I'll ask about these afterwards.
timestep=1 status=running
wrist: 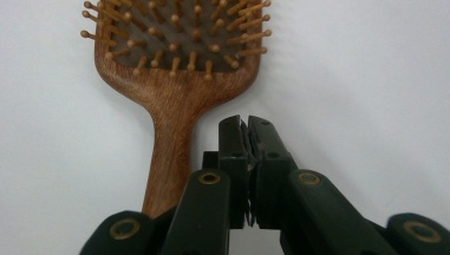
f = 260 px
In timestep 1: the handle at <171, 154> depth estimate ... 112 mm.
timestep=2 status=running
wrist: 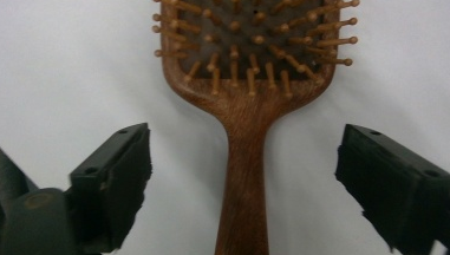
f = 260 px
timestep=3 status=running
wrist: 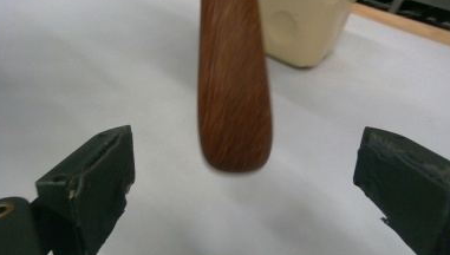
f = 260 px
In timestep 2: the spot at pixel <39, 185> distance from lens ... 133 mm.
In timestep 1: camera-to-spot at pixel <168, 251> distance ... 45 mm.
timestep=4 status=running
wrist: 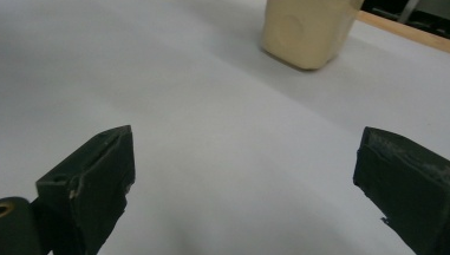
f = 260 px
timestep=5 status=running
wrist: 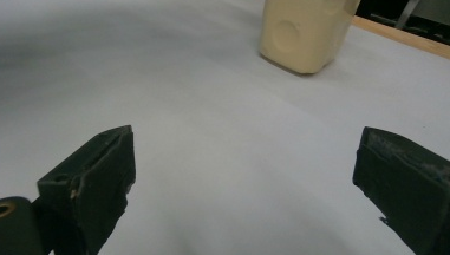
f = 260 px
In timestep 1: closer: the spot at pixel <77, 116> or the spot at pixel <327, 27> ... The spot at pixel <77, 116>.
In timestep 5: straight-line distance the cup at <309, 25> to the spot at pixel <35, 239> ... 264 mm.
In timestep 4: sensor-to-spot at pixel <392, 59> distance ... 321 mm.
